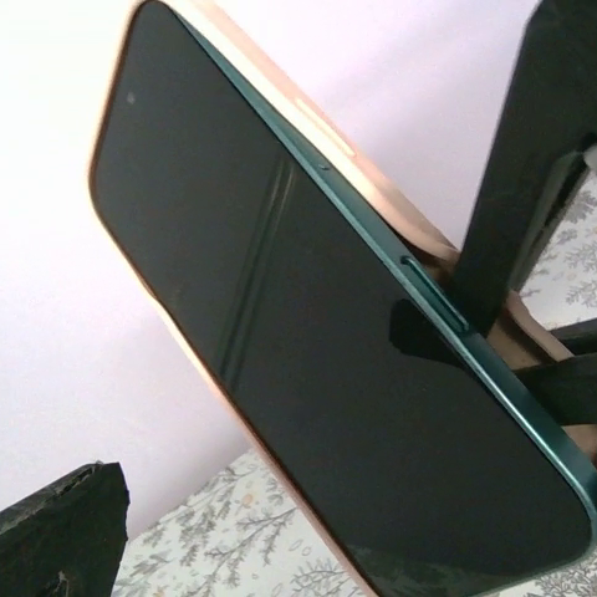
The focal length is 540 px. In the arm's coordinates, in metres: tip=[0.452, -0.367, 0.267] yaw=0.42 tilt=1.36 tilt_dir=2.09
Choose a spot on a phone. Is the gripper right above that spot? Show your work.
Phone: at (326, 373)
Going straight down, the gripper lands at: (430, 568)
Gap right in the image ≈ -0.009 m
Gap up in the image ≈ 0.029 m
Image right, in the arm's axes = (cos(yaw), sin(yaw)) = (cos(0.42), sin(0.42)) = (0.913, 0.408)
Image up, in the arm's axes = (-sin(yaw), cos(yaw)) = (-0.408, 0.913)
Move = gap right × image right + gap up × image up = -0.009 × (0.913, 0.408) + 0.029 × (-0.408, 0.913) = (-0.020, 0.023) m
Target = tip + move = (0.452, -0.367) + (-0.020, 0.023) = (0.432, -0.344) m
Length of the move = √((-0.020)² + 0.023²) = 0.030 m
Lined up (within 0.02 m)? 0.030 ≥ 0.02, so no
